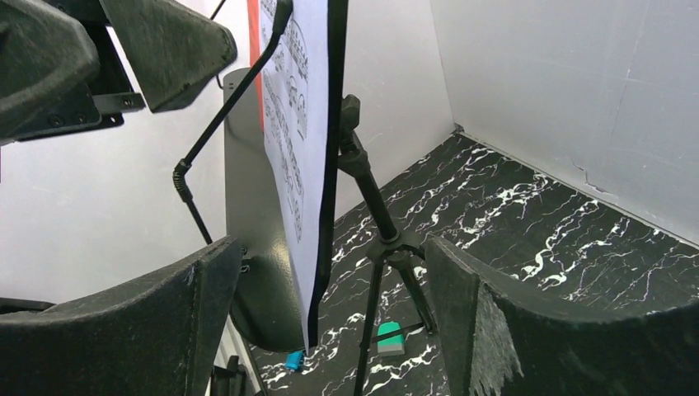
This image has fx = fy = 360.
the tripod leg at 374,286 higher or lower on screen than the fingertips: lower
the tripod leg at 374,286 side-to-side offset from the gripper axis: 4.0 centimeters right
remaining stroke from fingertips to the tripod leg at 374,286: 12.3 centimeters
